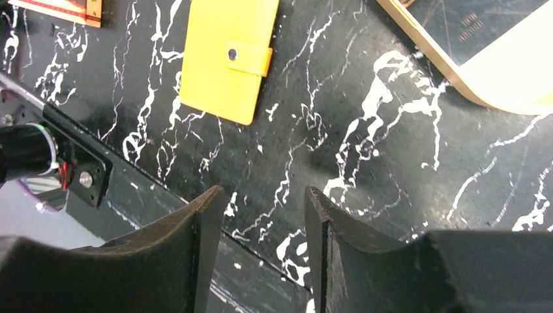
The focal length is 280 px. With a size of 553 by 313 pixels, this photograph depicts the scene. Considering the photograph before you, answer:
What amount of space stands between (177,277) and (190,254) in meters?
0.013

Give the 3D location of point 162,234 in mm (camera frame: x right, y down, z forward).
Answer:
(-33, 22, 82)

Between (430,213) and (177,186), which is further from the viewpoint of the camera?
(177,186)

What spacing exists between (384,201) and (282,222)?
0.302 ft

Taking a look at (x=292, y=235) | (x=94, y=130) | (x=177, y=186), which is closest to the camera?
(x=292, y=235)

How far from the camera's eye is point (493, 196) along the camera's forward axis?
19.6 cm

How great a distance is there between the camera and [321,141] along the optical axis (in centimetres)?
23.3

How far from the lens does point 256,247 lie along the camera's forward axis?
278mm

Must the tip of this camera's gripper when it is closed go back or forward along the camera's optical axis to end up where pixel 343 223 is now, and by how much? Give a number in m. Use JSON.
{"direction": "back", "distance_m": 0.058}

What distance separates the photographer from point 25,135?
0.319 m

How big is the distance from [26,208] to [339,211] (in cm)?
50.6

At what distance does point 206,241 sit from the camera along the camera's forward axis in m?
0.111

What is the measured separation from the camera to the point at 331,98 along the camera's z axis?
0.731ft

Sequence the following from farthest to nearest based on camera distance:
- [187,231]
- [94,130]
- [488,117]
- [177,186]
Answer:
[94,130], [177,186], [488,117], [187,231]

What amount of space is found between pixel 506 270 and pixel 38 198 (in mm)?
521

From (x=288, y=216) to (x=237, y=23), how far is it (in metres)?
0.168

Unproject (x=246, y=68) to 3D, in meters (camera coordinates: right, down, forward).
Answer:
(-0.024, -0.072, 0.221)

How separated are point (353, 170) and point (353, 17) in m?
0.115

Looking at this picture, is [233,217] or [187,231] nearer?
[187,231]

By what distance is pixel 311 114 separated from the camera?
9.11 inches

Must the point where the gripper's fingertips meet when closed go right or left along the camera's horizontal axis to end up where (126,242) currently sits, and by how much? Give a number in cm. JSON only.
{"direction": "left", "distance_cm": 3.2}

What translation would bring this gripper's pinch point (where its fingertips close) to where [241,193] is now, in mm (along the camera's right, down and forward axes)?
(-26, 16, 123)

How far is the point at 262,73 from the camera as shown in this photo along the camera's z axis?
22.2cm

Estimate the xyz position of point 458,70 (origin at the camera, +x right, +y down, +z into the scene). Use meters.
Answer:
(0.098, -0.048, 0.151)

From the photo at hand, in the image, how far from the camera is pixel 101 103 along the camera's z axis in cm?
31.5

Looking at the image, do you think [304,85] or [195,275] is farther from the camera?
[304,85]

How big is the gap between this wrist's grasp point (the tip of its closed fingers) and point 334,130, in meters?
0.103
